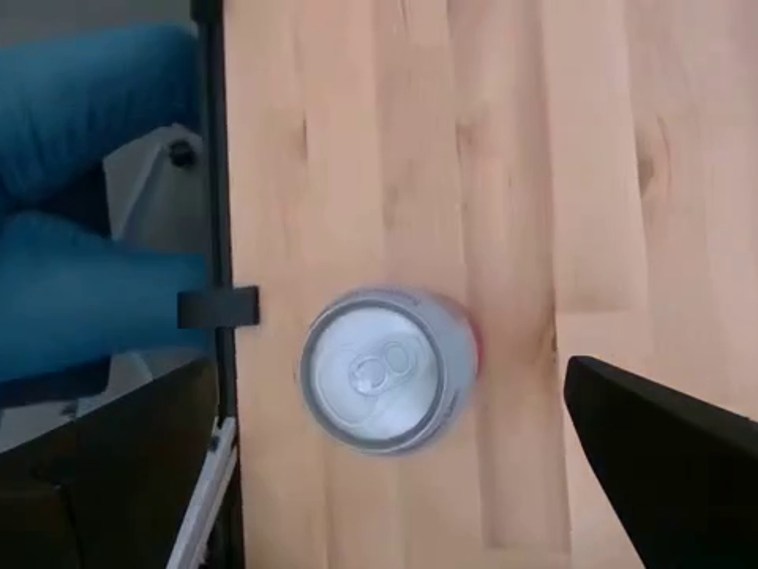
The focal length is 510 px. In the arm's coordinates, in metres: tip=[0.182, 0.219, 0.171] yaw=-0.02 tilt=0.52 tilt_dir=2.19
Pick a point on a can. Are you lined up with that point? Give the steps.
Can: at (390, 361)
Going straight down, the gripper lands at: (444, 354)
Offset right in the picture ≈ -0.016 m
Offset up in the picture ≈ -0.002 m
Picture right, in the arm's axes = (cos(yaw), sin(yaw)) = (cos(-0.02), sin(-0.02)) = (1.000, -0.020)
Picture up, in the arm's axes = (-sin(yaw), cos(yaw)) = (0.020, 1.000)
Move = offset right × picture right + offset up × picture up = -0.016 × (1.000, -0.020) + (-0.002) × (0.020, 1.000) = (-0.016, -0.002) m
Target = tip + move = (0.182, 0.219) + (-0.016, -0.002) = (0.166, 0.217) m
Length of the move = √((-0.016)² + (-0.002)²) = 0.016 m
Lined up (within 0.02 m)? 0.016 < 0.02, so yes
